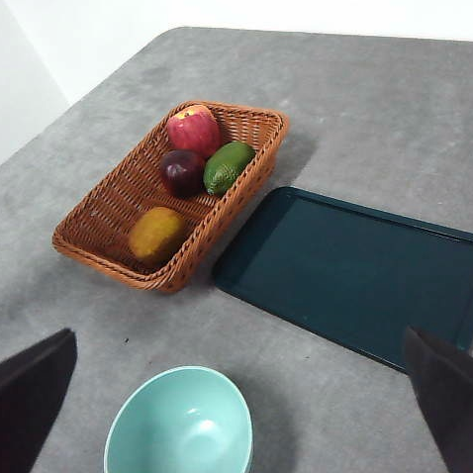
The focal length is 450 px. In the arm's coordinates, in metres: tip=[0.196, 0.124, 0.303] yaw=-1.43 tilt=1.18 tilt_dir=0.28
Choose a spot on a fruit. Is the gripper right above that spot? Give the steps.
Fruit: at (156, 232)
Where the gripper would land: below the image
Gap right in the image ~ -0.162 m
Gap up in the image ~ 0.290 m
Image right, in the arm's axes = (cos(yaw), sin(yaw)) = (cos(-1.43), sin(-1.43)) = (0.140, -0.990)
Image up, in the arm's axes = (-sin(yaw), cos(yaw)) = (0.990, 0.140)
Move = gap right * image right + gap up * image up = -0.162 * (0.140, -0.990) + 0.290 * (0.990, 0.140) = (0.264, 0.201) m
New position = tip + move = (0.196, 0.124) + (0.264, 0.201) = (0.460, 0.325) m
Length of the move = sqrt(0.264**2 + 0.201**2) = 0.332 m
Lined up (within 0.02 m)? 0.332 >= 0.02, so no
